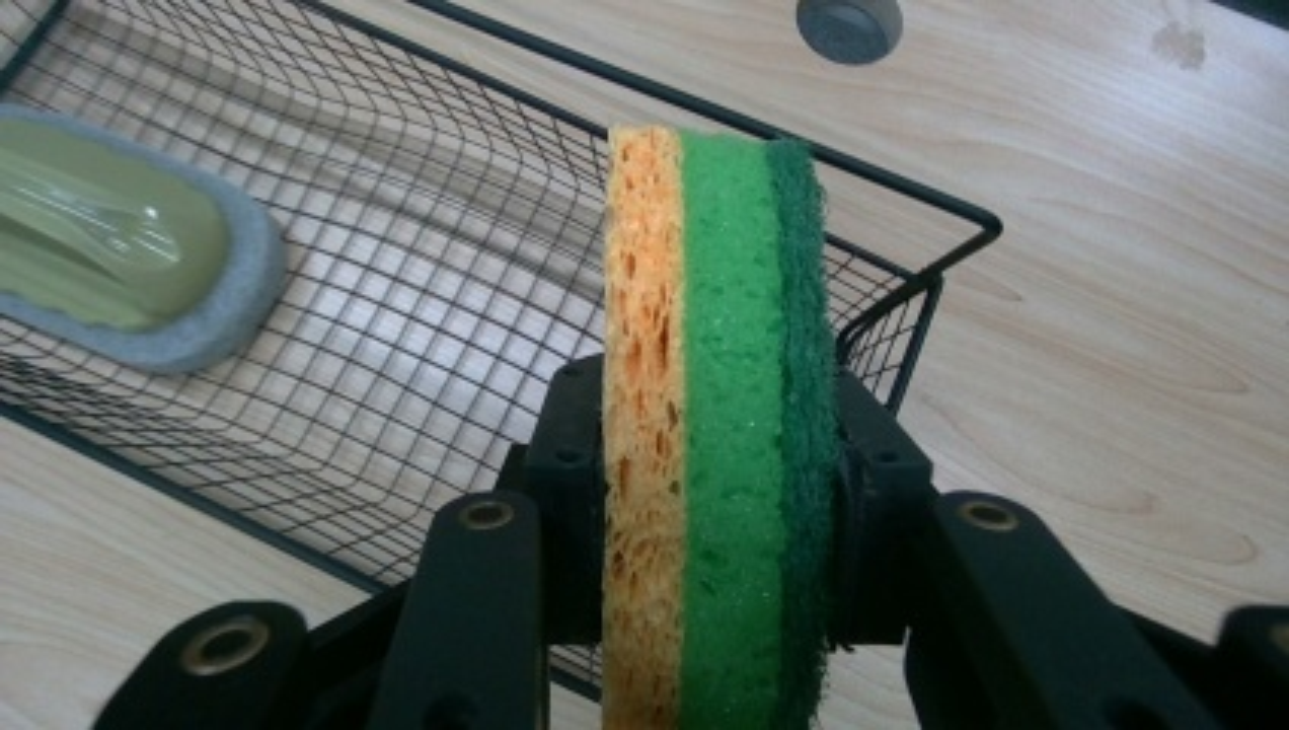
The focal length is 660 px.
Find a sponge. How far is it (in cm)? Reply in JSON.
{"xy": [141, 247], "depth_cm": 22.3}
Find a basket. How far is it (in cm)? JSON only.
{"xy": [424, 174], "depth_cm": 27.7}
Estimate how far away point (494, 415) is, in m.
0.256
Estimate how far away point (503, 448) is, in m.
0.253
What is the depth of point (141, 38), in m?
0.286
